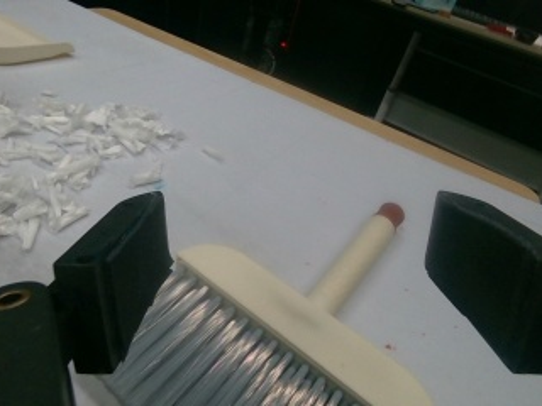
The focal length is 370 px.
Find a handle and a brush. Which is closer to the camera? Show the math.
Handle: pixel (331, 293), depth ≈ 23.4 cm
Brush: pixel (241, 342), depth ≈ 18.8 cm
Depths: 18.8 < 23.4
Closer to the camera: brush
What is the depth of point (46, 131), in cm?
31.3
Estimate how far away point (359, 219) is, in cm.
31.9
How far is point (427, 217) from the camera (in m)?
0.346
